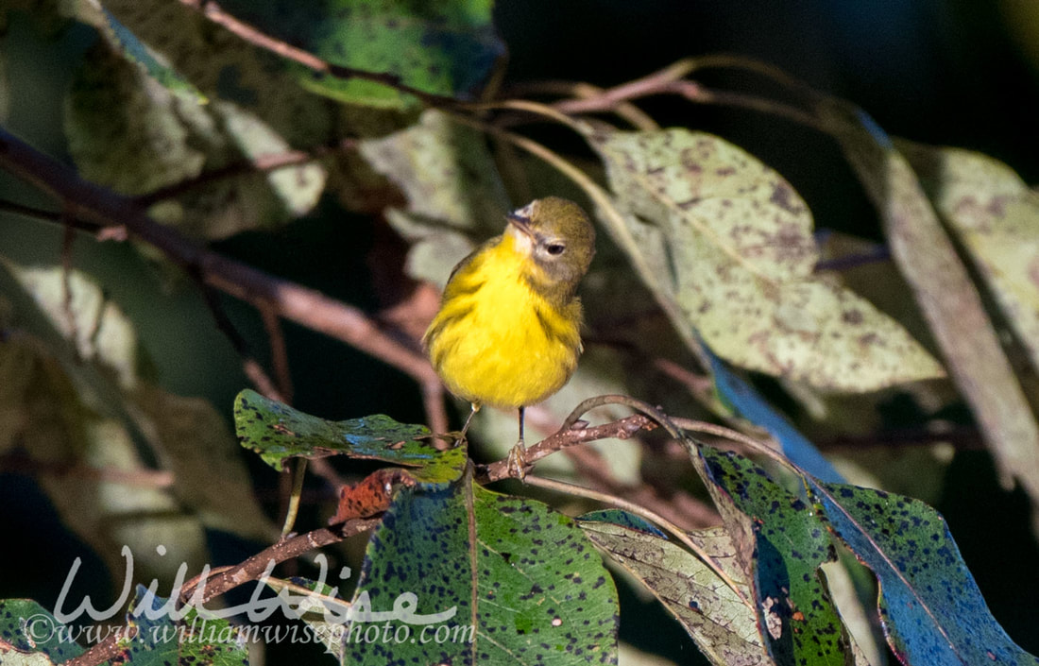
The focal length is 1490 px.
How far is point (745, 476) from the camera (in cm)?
30.9
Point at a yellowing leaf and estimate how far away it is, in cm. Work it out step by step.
Pixel: (747, 263)
Edges: (594, 132), (891, 384)
Size in the image = sqrt((891 - 594)^2 + (384 - 132)^2) = 390 px
Actual size ≈ 11.5 cm
Distance from the camera = focal length * actual size / size in the image = 1490 * 11.5 / 390 = 43.9 cm
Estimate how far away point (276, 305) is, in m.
0.46
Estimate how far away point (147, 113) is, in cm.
48.2
